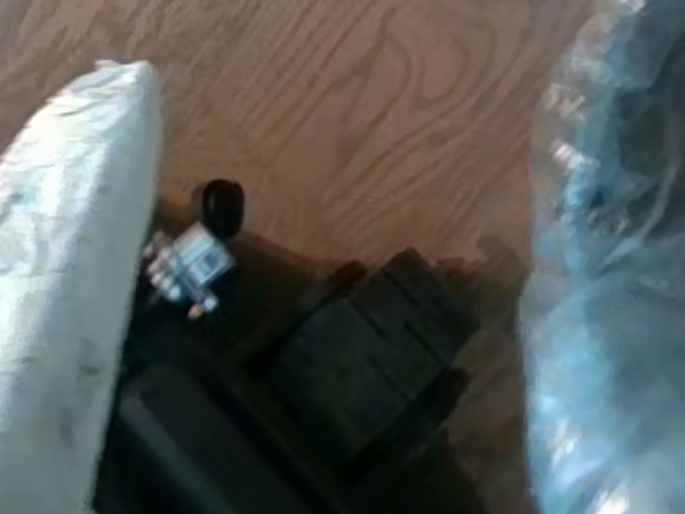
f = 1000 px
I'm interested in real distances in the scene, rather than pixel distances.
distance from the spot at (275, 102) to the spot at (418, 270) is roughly 13 cm
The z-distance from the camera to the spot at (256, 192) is 55 cm.
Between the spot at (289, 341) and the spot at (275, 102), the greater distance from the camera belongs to the spot at (275, 102).
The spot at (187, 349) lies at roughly 37 cm from the camera.
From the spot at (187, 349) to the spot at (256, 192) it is 20 cm.
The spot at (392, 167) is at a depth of 50 cm.
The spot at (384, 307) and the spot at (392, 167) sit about 10 cm from each other.
